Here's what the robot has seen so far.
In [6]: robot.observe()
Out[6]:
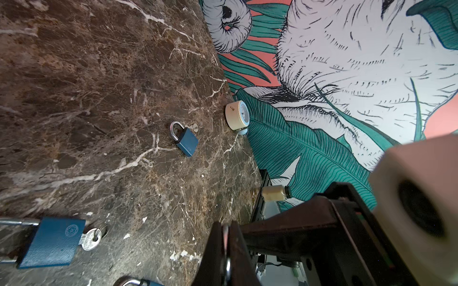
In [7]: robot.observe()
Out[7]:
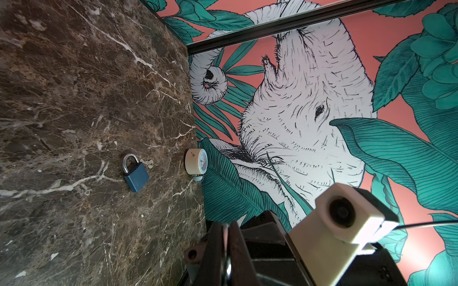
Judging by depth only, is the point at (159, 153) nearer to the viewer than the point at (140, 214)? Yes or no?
No
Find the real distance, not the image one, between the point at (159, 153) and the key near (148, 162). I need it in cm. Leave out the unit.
4.8
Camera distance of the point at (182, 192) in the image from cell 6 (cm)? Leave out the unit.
30.5
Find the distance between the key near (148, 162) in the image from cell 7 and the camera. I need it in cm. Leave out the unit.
37.9
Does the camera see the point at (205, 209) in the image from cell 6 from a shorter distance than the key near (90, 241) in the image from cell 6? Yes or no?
No
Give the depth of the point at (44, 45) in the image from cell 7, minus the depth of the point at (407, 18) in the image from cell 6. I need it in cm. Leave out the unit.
-20.6
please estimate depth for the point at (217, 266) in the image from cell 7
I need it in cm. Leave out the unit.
6.3
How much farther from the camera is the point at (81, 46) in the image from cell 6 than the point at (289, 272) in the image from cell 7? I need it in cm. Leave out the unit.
9.4
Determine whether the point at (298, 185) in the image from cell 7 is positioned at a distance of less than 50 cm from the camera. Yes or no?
No
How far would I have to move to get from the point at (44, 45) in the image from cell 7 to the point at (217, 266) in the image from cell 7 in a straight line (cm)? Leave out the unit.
32.3
